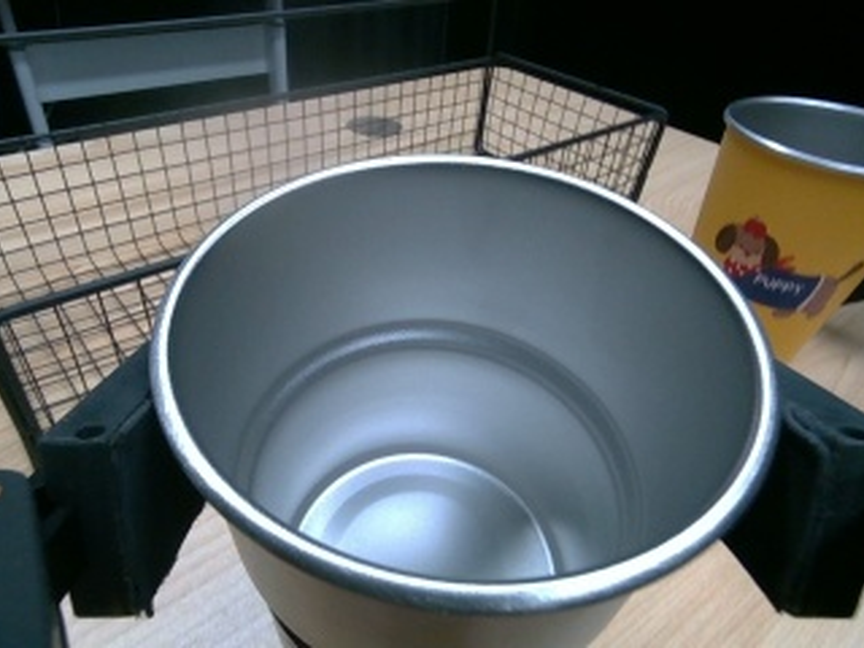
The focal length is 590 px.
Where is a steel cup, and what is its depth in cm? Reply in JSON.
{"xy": [463, 406], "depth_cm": 12.1}
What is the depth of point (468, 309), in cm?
10.6
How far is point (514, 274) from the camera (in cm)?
9.9
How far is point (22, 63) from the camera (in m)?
1.456
